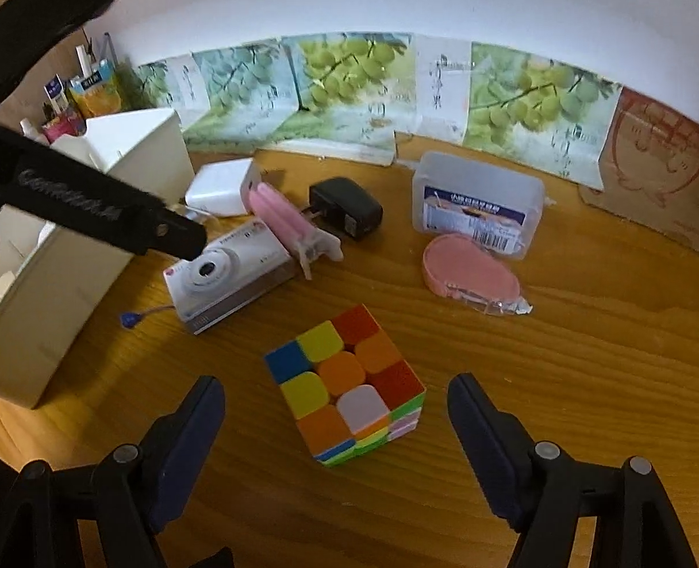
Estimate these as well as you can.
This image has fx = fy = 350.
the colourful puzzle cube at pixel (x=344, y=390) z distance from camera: 5.8 inches
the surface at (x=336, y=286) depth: 9.7 inches
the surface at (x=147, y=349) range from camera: 9.0 inches
